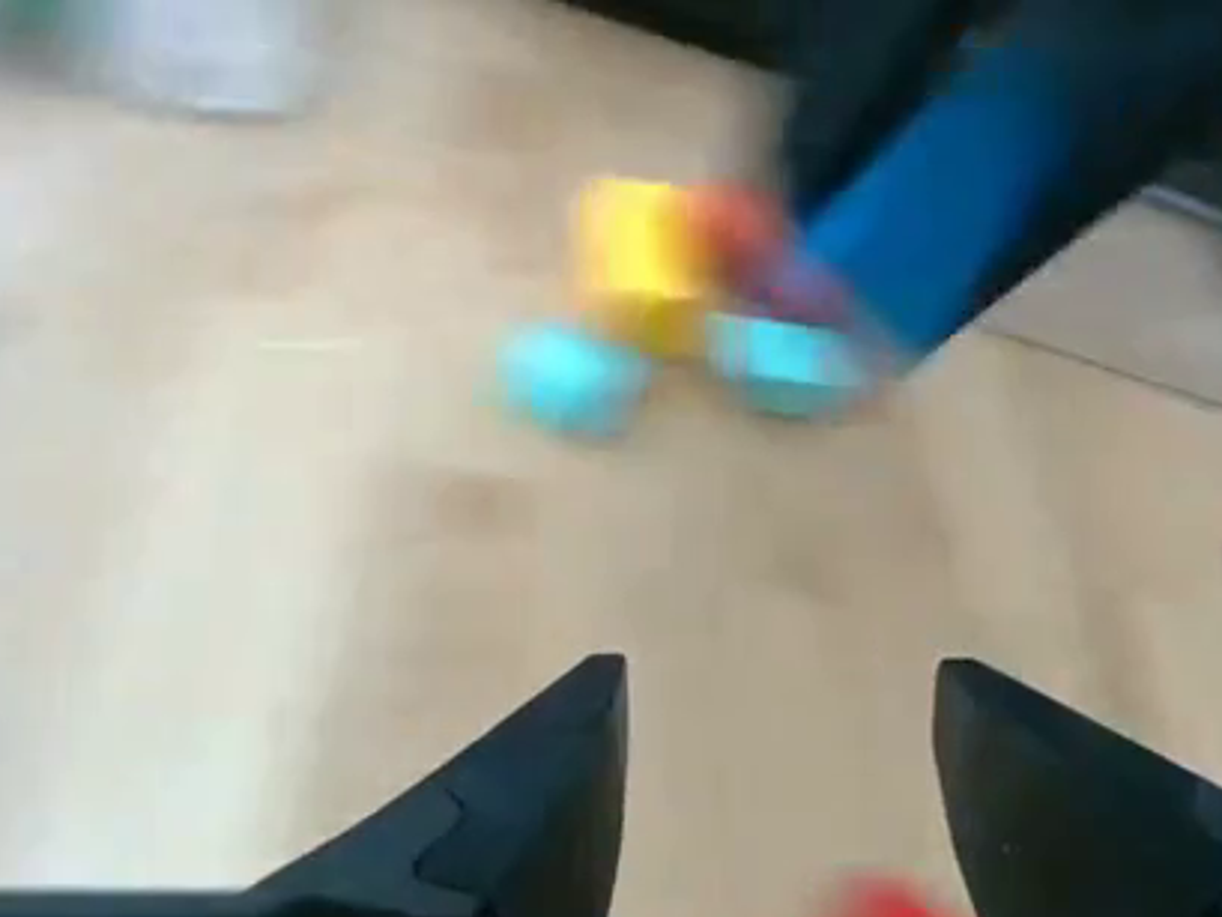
Input: How wide is the small blue block near (572, 374) where the fingers would close on it?
Output: 30 millimetres
Input: What's your best estimate of how long the small blue block near (572, 374) is?
Output: 45 millimetres
Input: Estimate how far from the lens the small blue block near (572, 374) is.
Output: 291 millimetres
